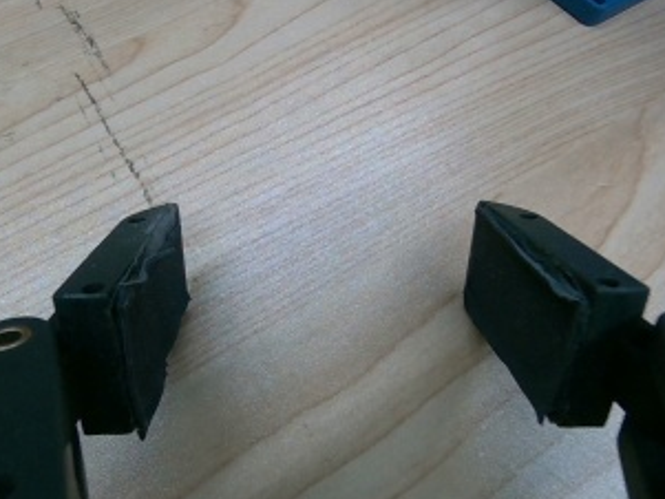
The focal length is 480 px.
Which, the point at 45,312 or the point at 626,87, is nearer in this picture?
the point at 45,312

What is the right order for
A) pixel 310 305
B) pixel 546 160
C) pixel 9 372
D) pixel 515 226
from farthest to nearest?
pixel 546 160 > pixel 310 305 > pixel 515 226 > pixel 9 372

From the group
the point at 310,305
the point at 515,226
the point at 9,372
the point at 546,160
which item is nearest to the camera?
the point at 9,372

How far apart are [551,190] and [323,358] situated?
72 millimetres

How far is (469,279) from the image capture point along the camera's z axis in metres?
0.106

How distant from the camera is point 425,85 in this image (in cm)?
13.8

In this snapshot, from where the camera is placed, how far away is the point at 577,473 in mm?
95

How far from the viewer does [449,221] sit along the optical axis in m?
0.119

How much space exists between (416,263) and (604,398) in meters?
0.048

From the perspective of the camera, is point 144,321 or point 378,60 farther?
point 378,60

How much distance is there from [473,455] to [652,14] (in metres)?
0.148

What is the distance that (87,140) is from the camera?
12.1cm

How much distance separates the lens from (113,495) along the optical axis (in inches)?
3.41

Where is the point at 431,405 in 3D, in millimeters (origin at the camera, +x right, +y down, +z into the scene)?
(20, 32, 99)

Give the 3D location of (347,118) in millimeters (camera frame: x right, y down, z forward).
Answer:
(4, -36, 130)

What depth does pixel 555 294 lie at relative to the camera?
0.072 meters

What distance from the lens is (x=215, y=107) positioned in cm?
12.9

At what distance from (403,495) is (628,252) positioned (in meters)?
0.078

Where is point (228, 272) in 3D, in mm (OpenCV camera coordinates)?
(-24, 5, 108)

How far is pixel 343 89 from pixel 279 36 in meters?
0.028

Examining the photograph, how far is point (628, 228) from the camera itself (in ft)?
0.399

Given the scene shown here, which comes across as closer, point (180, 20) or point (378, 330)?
point (378, 330)

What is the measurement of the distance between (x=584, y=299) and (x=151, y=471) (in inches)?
3.18
